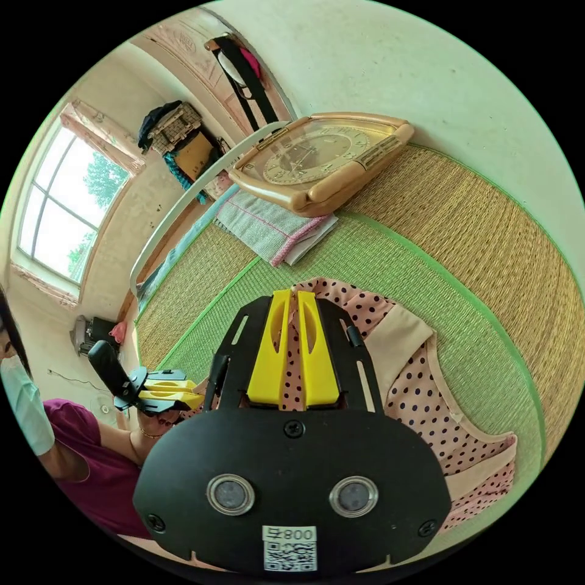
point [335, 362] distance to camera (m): 0.072
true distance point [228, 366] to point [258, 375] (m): 0.014
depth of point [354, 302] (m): 0.169
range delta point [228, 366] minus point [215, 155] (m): -1.200
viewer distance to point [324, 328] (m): 0.088
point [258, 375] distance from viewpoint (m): 0.066
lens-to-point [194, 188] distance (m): 0.406
